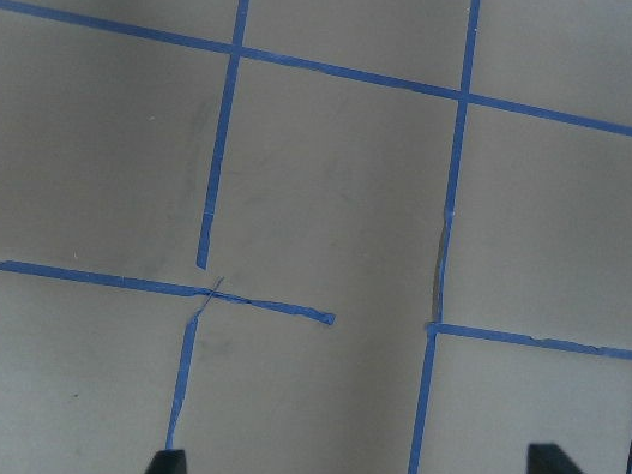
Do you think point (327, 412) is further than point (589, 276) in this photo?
No

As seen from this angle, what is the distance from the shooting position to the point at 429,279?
56.4 centimetres

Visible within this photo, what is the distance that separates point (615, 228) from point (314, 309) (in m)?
0.335

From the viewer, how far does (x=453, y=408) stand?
0.559 meters

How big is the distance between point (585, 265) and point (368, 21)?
13.38 inches

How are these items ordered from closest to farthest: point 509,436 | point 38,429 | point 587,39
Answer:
1. point 38,429
2. point 509,436
3. point 587,39

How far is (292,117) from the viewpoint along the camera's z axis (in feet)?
1.814

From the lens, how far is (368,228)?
0.557m

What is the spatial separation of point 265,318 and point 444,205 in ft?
0.701

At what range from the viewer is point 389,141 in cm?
56.6

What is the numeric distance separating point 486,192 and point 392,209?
0.101m

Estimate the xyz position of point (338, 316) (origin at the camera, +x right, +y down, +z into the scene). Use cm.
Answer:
(2.2, 7.8, 54.7)

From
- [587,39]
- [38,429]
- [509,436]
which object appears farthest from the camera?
[587,39]

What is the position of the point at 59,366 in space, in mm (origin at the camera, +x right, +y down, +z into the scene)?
(-236, 119, 505)

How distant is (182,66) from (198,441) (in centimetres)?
35.8

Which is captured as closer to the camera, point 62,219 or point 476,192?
point 62,219

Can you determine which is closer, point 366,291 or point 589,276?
point 366,291

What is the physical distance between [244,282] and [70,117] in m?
0.224

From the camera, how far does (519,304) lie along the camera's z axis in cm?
57.6

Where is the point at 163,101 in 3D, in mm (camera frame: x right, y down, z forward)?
(-145, -129, 535)

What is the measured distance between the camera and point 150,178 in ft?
1.735

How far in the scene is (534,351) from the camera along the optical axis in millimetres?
575

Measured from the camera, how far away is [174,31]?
54.1 centimetres
